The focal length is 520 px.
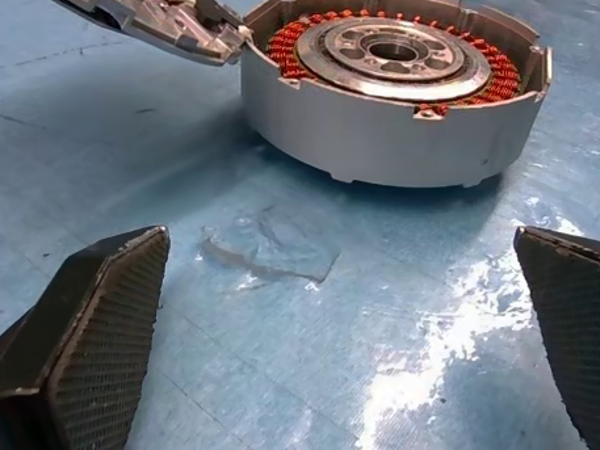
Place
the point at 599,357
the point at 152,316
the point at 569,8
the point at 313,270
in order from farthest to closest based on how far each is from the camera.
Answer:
the point at 569,8
the point at 313,270
the point at 152,316
the point at 599,357

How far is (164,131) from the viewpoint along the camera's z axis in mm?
159

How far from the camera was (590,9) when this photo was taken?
30.6 centimetres

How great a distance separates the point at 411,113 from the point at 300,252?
0.140 ft

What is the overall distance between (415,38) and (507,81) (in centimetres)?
3.4

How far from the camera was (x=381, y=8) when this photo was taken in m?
0.19

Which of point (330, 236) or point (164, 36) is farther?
point (330, 236)

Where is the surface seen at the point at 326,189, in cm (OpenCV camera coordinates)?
(0.8, -1.0, 14.7)

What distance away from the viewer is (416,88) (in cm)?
13.9

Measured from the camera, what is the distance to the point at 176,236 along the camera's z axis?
12.6cm

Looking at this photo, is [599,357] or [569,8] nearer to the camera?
[599,357]

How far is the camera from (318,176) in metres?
0.15

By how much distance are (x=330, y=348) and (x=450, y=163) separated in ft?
0.19

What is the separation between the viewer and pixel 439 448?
9.3 cm

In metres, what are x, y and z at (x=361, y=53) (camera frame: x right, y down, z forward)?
(0.019, -0.052, 0.153)

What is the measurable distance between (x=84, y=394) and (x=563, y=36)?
0.29m

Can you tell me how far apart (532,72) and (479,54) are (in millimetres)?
17

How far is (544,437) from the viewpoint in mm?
96

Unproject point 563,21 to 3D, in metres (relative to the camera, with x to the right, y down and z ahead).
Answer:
(0.150, -0.116, 0.285)

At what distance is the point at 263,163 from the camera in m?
0.15

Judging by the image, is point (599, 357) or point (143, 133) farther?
point (143, 133)

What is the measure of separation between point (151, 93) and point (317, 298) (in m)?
0.10

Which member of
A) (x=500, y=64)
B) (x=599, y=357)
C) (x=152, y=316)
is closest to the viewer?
(x=599, y=357)
